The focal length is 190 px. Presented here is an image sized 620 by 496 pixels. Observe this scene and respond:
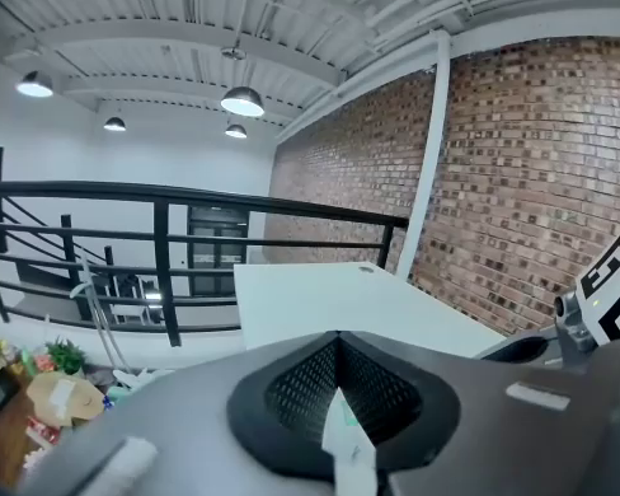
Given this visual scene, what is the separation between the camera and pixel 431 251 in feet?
3.972

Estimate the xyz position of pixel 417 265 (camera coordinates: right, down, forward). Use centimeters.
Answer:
(81.1, 13.8, 131.3)

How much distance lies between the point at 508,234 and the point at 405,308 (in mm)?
894

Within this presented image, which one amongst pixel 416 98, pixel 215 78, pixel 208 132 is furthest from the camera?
pixel 208 132

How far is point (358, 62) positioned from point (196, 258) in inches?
271.07

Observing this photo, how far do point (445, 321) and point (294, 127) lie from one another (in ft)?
16.248

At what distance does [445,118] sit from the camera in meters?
1.051

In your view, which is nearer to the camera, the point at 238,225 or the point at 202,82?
the point at 202,82

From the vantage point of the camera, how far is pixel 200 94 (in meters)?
3.194

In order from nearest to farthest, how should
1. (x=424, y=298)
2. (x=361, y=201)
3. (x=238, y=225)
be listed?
(x=424, y=298) → (x=361, y=201) → (x=238, y=225)

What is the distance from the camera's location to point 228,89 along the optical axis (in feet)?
11.032

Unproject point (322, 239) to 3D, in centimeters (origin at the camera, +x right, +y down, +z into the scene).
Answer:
(17.2, -11.9, 276.1)

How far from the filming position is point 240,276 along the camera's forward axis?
0.562m

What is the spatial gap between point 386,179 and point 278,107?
3892mm

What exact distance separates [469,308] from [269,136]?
21.938 ft

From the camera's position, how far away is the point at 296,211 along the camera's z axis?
1.013 meters

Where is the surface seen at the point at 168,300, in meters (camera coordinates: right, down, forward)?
(-0.773, 0.286, 0.933)

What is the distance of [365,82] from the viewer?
1.877 meters

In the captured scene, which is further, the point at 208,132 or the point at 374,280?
the point at 208,132

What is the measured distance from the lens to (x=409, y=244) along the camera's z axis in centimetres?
121.0

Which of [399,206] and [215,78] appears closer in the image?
[399,206]

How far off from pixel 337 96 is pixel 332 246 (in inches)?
99.74

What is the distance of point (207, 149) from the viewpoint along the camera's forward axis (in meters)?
5.115
